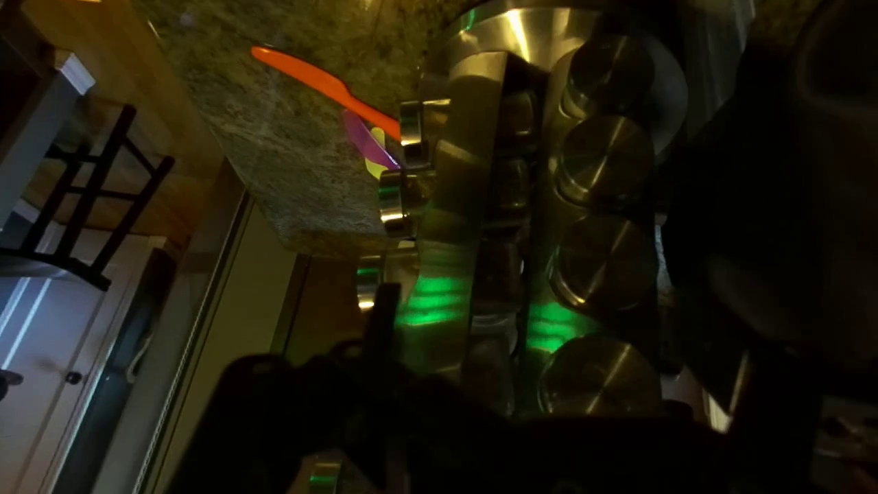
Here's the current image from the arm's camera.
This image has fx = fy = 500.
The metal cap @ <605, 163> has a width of 4.6cm.
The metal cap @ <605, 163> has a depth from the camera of 24.9cm.
